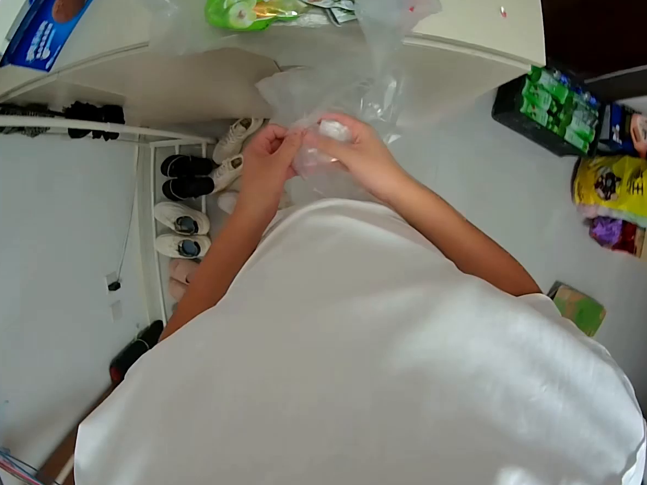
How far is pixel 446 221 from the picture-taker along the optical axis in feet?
1.318

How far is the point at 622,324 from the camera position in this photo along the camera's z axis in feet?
4.231

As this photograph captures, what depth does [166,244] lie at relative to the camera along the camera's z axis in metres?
1.392

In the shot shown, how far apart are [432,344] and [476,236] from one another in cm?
22.4

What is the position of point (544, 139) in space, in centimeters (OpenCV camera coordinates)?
(100.8, -50.1, 126.4)

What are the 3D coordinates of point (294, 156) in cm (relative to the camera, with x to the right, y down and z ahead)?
(-3.8, -11.1, 42.6)

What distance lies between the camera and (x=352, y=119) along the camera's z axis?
43.1cm

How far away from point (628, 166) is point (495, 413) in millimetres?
1489

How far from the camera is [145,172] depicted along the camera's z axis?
1458mm

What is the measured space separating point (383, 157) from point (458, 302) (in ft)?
0.788

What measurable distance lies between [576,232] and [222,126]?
5.772ft

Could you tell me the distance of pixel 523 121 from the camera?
123.8 centimetres

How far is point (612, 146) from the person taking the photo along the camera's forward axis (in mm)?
1054

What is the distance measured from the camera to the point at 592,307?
4.394 feet

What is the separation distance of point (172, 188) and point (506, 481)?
146.9 cm

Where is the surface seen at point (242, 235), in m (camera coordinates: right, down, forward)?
(-0.098, -0.009, 0.401)

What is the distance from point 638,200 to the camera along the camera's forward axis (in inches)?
36.13
